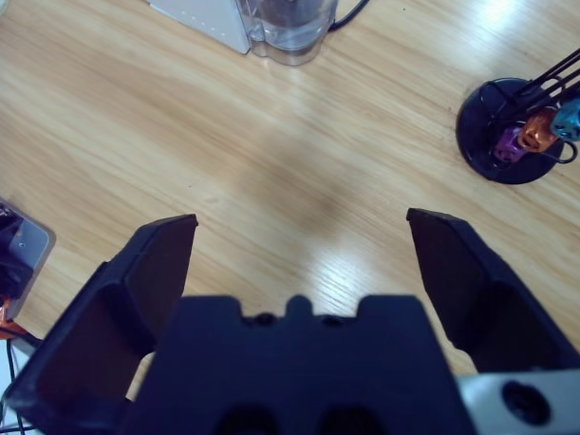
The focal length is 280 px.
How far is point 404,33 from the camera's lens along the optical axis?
0.304m

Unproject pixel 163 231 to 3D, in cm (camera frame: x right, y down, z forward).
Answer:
(-4.2, 0.5, 9.4)

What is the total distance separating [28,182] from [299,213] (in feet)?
0.996

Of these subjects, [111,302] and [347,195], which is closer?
[111,302]

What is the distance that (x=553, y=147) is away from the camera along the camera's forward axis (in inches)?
11.03

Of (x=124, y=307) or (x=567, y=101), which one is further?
(x=567, y=101)

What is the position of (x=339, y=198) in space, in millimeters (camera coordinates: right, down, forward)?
(52, -20, 297)

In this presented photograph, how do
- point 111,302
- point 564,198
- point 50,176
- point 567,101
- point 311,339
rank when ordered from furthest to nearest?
1. point 50,176
2. point 564,198
3. point 567,101
4. point 111,302
5. point 311,339

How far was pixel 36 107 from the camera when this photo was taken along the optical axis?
0.322 m

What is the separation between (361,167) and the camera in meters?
0.298

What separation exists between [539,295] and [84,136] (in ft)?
1.691

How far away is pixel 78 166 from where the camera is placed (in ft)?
1.033

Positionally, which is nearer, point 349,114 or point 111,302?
point 111,302

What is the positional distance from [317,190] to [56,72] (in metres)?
0.322

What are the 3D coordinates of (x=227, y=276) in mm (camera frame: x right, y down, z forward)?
(-66, 63, 298)

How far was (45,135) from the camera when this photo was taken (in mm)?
319

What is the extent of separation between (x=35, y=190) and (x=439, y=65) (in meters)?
0.460

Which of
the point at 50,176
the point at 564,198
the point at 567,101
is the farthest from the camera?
the point at 50,176

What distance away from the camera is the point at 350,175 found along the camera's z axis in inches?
11.72

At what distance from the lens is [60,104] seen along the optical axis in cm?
32.1

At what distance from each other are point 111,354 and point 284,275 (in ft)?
0.750

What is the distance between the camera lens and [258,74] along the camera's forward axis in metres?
0.310

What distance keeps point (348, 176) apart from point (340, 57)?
12.8cm
